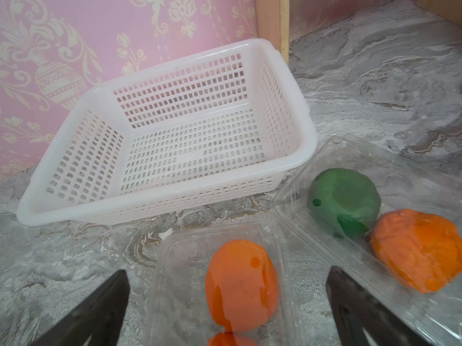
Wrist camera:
1. Report the horizontal and vertical correction that brings the gripper in line with the bright orange @ (241, 282). [centimetres] Roughly is fine. Answer in JSON. Positive means right and down.
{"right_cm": 1, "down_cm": 7}
2. Work out how far the container @ (191, 133) is from the camera's viewpoint. [centimetres] Roughly is fine. Answer in JSON.
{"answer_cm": 40}
3. Within 5 centimetres, is the end effector aimed at the container @ (191, 133)? Answer in JSON.
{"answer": false}
4. Which way must you shift to be aligned with the dark green fruit: left or right? Answer in JSON.
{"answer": "right"}
